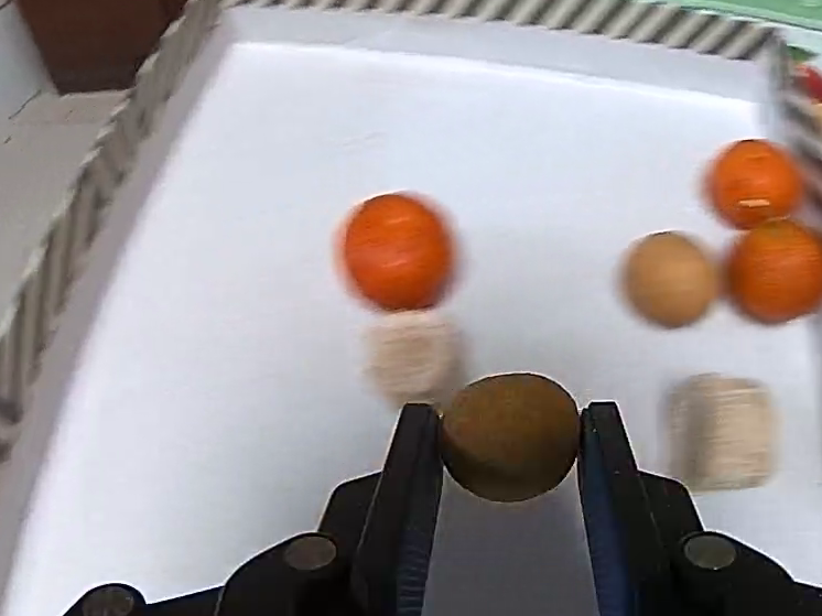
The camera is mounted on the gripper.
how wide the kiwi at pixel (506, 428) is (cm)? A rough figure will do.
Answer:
2 centimeters
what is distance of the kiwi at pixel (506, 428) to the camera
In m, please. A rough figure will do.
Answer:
0.11 meters
